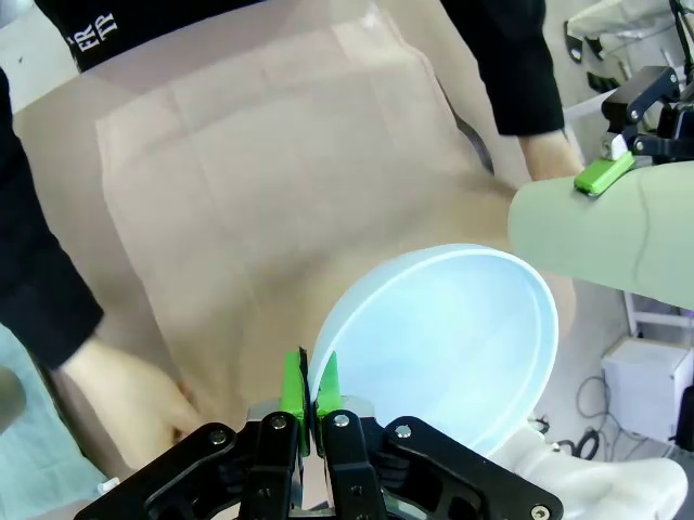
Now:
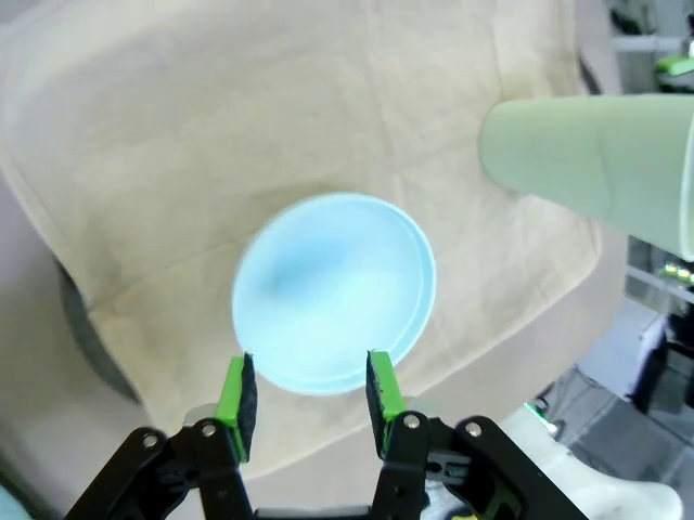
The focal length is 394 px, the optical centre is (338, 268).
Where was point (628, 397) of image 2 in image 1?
[672, 439]
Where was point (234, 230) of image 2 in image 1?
[235, 246]
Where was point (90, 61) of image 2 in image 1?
[156, 158]
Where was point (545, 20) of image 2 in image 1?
[424, 98]
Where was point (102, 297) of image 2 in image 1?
[160, 285]
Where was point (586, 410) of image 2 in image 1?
hidden
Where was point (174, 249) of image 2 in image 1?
[202, 257]
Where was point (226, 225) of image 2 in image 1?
[230, 244]
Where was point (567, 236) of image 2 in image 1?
[479, 245]
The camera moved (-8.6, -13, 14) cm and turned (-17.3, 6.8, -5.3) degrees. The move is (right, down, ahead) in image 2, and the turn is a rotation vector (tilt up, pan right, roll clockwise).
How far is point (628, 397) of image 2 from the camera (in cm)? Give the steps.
Match in image 1: (672, 439)
Lens distortion: too large to triangulate
Depth ≈ 160.5 cm
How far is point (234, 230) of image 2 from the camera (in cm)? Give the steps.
Match in image 1: (235, 246)
Lens distortion: small
With the camera's turn undone = (235, 246) rotated by (17.3, -6.8, 5.3) degrees = (182, 104)
Shift in y = 104 − 230 = -126 px
Pixels from centre = 104 − 268 = -164 px
Depth = (focal length × move down − pixels from centre × move ahead) ÷ shift = (394 × (-13) − (-164) × 14) ÷ (-126) = (-5122 − (-2296)) ÷ (-126) = -2826 ÷ (-126) = 22.4 cm
